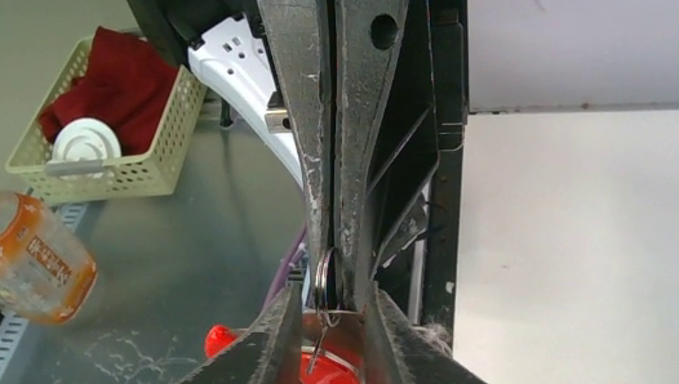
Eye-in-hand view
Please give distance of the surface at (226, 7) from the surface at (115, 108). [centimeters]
35.6

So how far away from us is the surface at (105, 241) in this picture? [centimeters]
71.4

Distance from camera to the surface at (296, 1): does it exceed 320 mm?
No

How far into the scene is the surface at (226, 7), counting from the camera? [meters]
0.514

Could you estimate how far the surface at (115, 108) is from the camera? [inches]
31.3

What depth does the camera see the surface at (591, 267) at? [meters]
0.565

